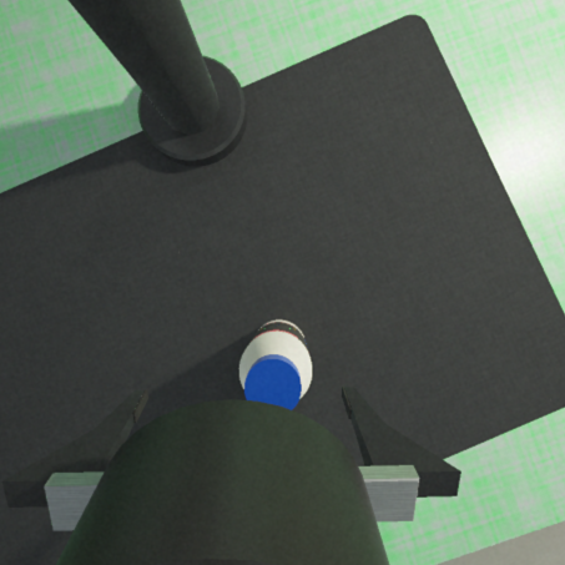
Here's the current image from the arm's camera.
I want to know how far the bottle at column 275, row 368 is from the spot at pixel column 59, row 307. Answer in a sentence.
Taking depth into account, the bottle at column 275, row 368 and the spot at pixel column 59, row 307 are 228 millimeters apart.

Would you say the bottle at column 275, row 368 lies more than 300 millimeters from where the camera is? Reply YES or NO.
NO

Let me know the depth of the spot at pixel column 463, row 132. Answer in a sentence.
The spot at pixel column 463, row 132 is at a depth of 315 millimeters.

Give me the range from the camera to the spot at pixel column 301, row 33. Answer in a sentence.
Relative to the camera, the spot at pixel column 301, row 33 sits at a depth of 317 millimeters.

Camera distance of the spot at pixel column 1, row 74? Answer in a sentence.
The estimated depth of the spot at pixel column 1, row 74 from the camera is 322 millimeters.

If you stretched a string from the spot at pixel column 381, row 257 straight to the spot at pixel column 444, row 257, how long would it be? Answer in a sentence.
In the real scene, the spot at pixel column 381, row 257 and the spot at pixel column 444, row 257 are separated by 54 millimeters, point to point.

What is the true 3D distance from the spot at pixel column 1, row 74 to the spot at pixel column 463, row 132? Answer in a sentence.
Taking depth into account, the spot at pixel column 1, row 74 and the spot at pixel column 463, row 132 are 411 millimeters apart.

